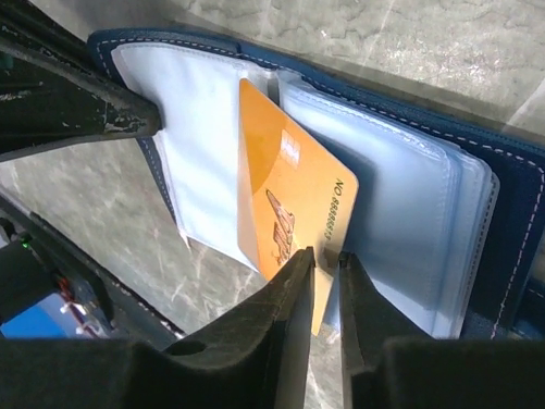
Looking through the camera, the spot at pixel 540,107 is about 0.094 m away.
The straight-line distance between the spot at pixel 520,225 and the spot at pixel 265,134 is 0.079 m.
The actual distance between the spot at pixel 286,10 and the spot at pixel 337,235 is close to 0.066 m.
